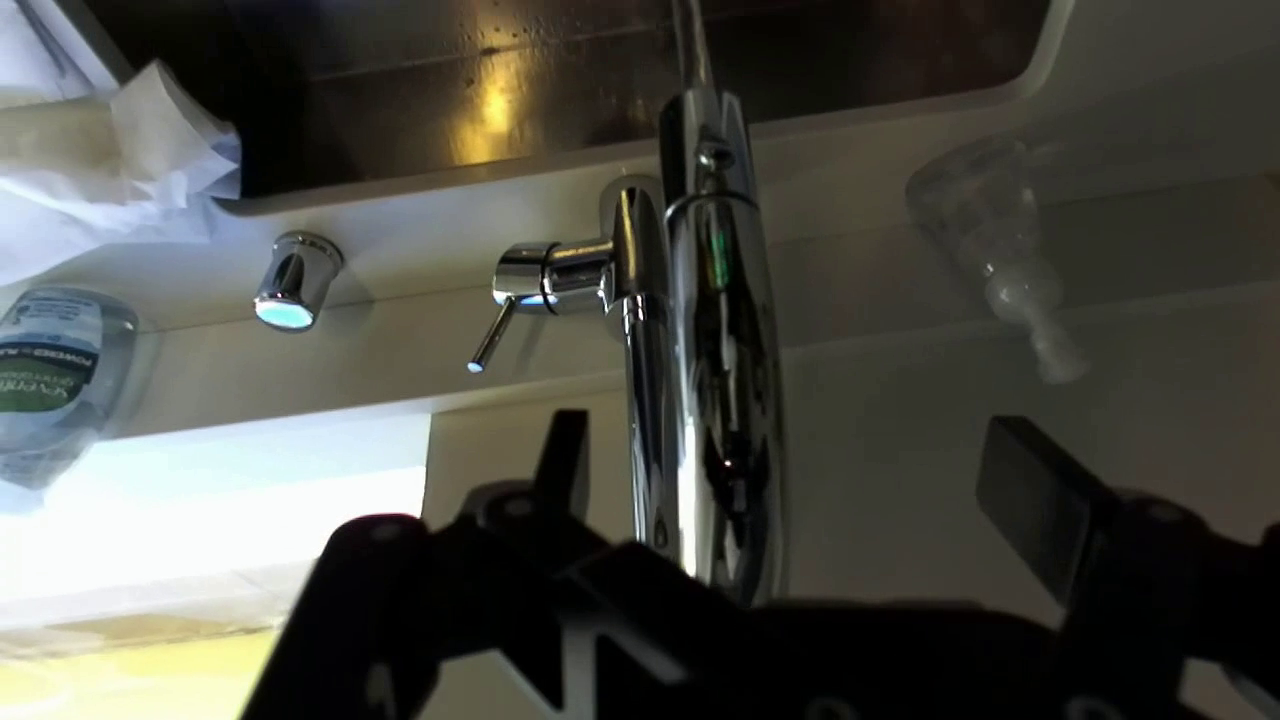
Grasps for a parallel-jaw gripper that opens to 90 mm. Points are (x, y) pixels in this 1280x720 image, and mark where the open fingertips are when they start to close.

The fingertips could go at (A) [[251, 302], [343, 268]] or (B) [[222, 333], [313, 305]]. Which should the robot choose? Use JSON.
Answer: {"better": "A", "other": "finger_hits_object"}

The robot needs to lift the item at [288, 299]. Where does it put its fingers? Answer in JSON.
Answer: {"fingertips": [[245, 269], [341, 294]]}

